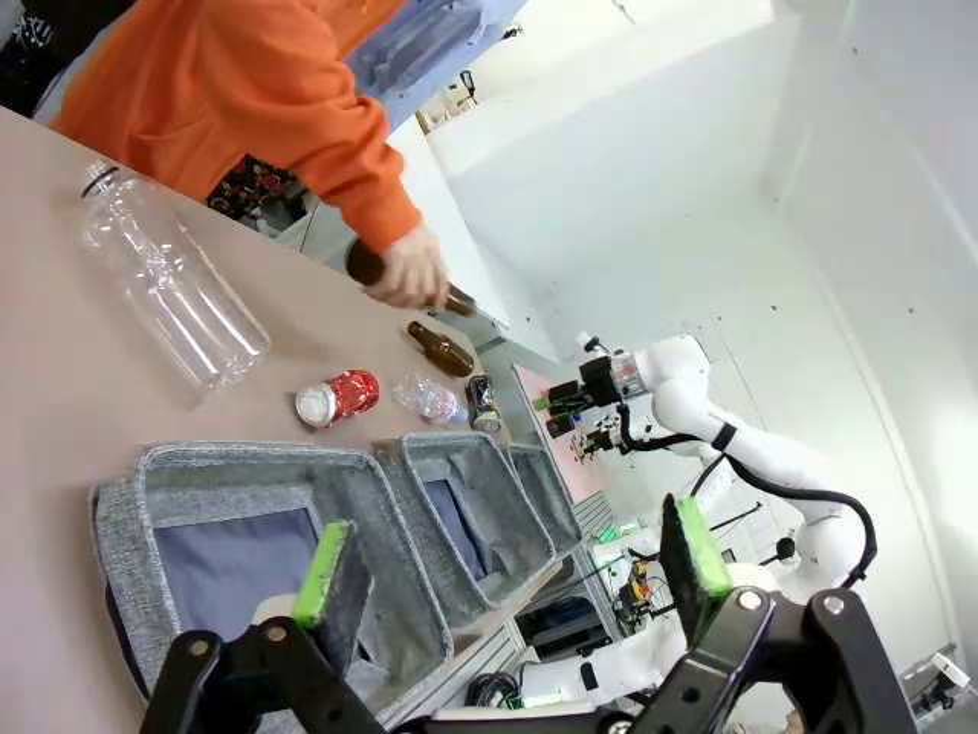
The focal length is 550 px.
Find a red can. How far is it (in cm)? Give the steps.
Pixel: (340, 398)
Edges: (330, 379), (345, 417)
Span in pixels = sqrt((345 - 330)^2 + (417 - 379)^2) = 41 px
True span ≈ 4.7 cm
Depth = focal length * true span / span in pixels = 550 * 4.7 / 41 = 63.0 cm
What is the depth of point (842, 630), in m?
0.08
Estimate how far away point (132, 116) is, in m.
0.48
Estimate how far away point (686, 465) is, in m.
3.33
